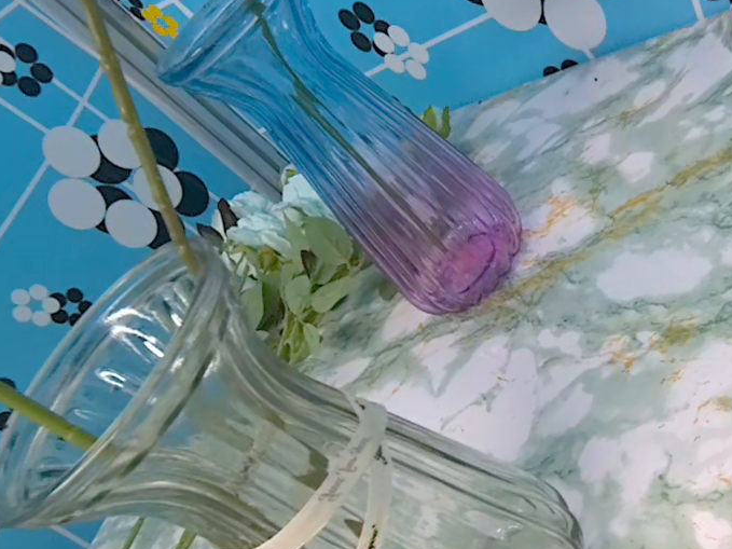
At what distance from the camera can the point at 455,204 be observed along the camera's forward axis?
1.673 ft

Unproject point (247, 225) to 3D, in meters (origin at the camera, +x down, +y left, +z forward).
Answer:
(-0.038, 0.096, 0.769)

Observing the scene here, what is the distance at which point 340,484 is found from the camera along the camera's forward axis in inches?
10.65

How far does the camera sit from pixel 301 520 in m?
0.27

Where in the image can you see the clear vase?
(350,529)

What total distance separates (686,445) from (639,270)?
5.18 inches

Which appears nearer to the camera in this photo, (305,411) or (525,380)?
(305,411)

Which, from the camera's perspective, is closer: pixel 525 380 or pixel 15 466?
pixel 15 466

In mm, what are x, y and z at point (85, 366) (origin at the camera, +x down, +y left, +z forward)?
(33, 92, 311)

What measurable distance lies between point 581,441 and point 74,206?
0.65 meters

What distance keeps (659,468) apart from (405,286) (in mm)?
242

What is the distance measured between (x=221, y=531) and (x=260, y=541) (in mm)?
13

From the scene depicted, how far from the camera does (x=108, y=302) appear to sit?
0.32 metres

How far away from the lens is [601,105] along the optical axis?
57.4 cm

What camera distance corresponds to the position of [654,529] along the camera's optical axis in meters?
0.32

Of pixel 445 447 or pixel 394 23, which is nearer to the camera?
pixel 445 447

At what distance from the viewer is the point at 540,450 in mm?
402

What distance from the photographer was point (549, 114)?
0.62m
